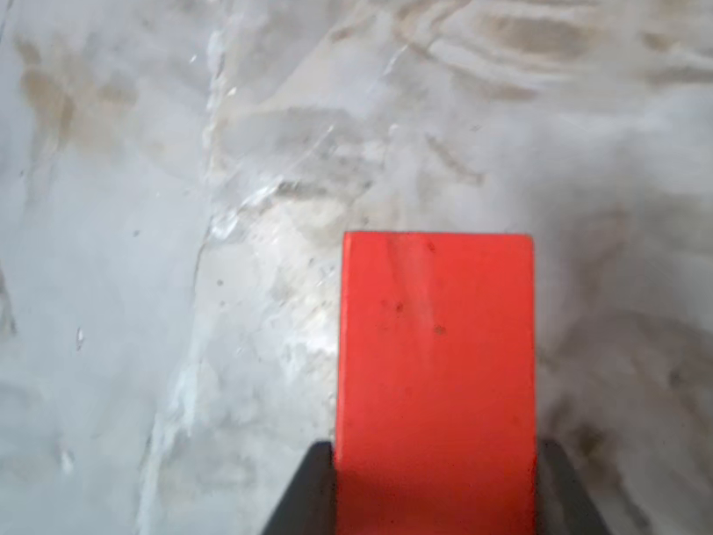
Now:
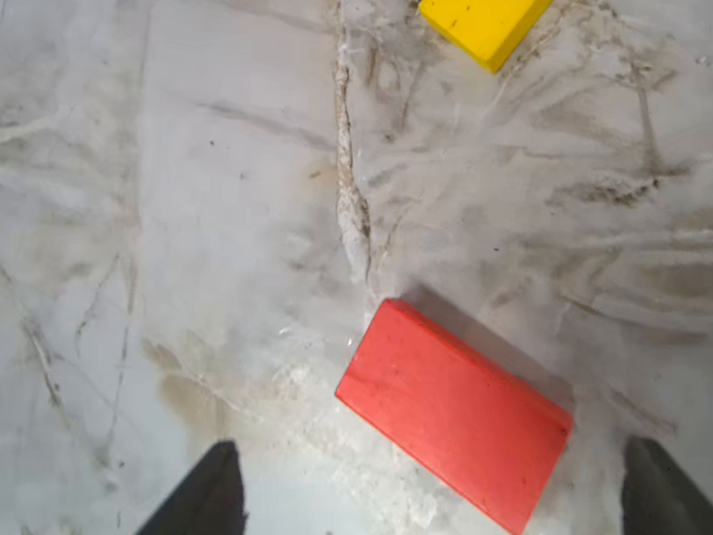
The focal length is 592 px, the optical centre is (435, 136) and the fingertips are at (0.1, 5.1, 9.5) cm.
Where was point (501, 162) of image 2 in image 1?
out of view
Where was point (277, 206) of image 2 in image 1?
out of view
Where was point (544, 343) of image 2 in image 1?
[373, 81]
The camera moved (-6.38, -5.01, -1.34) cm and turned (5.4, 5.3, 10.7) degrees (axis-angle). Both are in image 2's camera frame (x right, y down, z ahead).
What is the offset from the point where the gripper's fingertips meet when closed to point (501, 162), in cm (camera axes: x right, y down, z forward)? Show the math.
In image 1: out of view, so can't triangulate
Depth by eye ≈ 18.6 cm
Right of the camera = (x - centre x) * depth / focal length = (501 - 435) * 18.6 / 592 = 2.1 cm
Down from the camera = (y - centre y) * depth / focal length = (162 - 136) * 18.6 / 592 = 0.8 cm
Offset = (right, down, depth) - fingertips = (2.1, 0.8, 18.6) - (0.1, 5.1, 9.5) = (2.0, -4.3, 9.1) cm
Is that point where the fingertips would close? no
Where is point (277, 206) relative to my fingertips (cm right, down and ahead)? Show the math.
In image 1: out of view, so can't triangulate
Depth by eye ≈ 20.1 cm
Right of the camera ≈ -5.4 cm
Down from the camera ≈ 2.2 cm
Offset = (right, down, depth) - fingertips = (-5.4, 2.2, 20.1) - (0.1, 5.1, 9.5) = (-5.5, -2.9, 10.6) cm
Is that point where the fingertips would close? no
